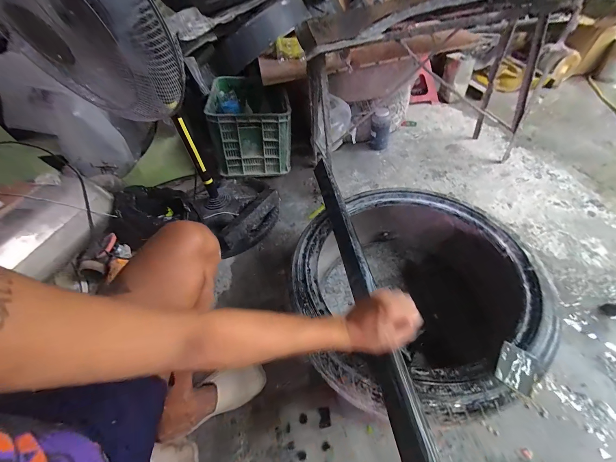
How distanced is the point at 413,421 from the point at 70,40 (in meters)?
1.135

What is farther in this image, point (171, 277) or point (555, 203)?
point (555, 203)

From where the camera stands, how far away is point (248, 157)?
4.038 ft

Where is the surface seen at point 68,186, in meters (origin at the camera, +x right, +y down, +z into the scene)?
(-0.821, -0.151, 0.907)

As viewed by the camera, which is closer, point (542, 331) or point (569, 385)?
point (542, 331)

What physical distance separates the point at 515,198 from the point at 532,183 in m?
0.132

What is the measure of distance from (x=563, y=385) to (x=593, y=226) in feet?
2.028

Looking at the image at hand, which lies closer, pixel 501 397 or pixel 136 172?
pixel 501 397

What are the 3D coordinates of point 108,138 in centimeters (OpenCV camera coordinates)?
(-90.9, -41.9, 120.5)

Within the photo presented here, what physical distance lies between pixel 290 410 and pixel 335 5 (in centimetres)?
193.5

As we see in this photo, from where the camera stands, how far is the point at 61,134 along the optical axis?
1.259m

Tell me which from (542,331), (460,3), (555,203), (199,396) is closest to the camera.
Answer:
(542,331)

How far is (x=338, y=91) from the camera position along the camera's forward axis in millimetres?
1280

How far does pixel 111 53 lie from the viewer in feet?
2.072

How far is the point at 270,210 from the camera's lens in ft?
3.623

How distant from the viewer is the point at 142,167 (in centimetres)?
134.2

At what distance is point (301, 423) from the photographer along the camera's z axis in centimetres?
63.9

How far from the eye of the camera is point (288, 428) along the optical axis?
0.635 meters

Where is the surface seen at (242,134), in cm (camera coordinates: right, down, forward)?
(-28.4, -42.0, 115.2)

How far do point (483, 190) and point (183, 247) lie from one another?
1.165 metres

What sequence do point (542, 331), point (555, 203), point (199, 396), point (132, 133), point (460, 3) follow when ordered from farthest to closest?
point (132, 133), point (555, 203), point (460, 3), point (199, 396), point (542, 331)

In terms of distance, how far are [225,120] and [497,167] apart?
1.208 m

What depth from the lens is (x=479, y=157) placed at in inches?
49.10
